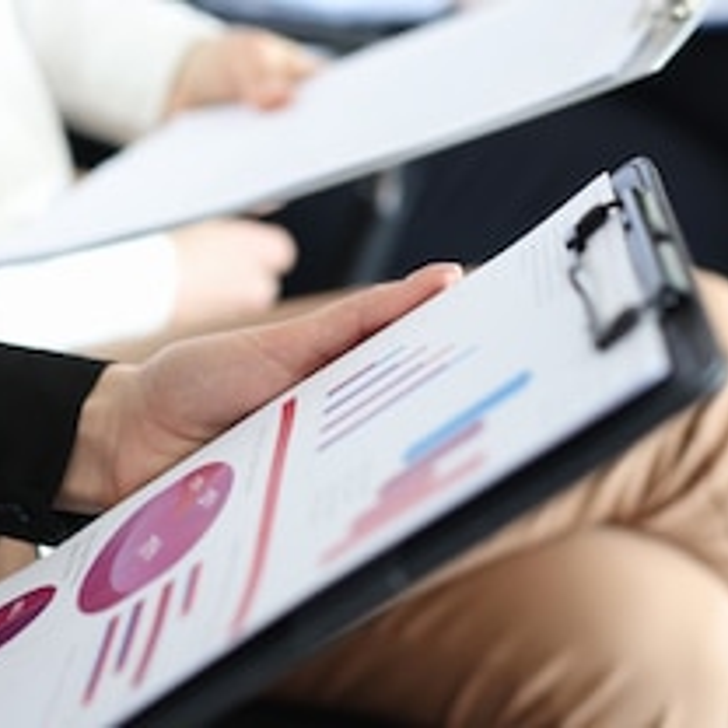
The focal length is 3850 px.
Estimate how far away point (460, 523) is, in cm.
164.0
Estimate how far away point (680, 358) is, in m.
1.637
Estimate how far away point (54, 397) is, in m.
2.031
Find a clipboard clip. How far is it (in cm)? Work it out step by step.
Location: (603, 281)
Opposite edges: (582, 215), (628, 330)
Size in the image = √((628 − 582)² + (330 − 215)²) = 124 px
Physical size ≈ 5.5 cm
Depth = focal length × physical size ÷ size in the image = 3850 × 5.5 ÷ 124 = 170.8 cm
